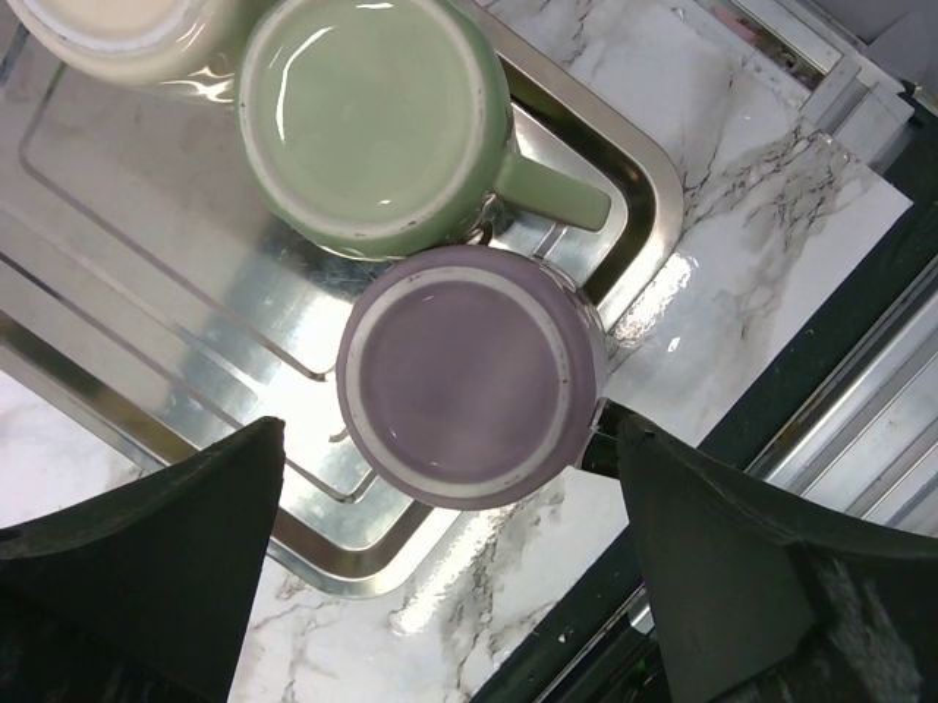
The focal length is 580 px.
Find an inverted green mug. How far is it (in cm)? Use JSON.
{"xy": [374, 125], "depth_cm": 16.2}
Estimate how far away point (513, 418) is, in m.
0.171
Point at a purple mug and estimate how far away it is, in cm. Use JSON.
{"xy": [469, 375], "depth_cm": 17.3}
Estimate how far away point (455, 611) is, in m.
0.295
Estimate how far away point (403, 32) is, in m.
0.157
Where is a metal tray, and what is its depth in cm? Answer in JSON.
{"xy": [147, 277], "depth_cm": 26.9}
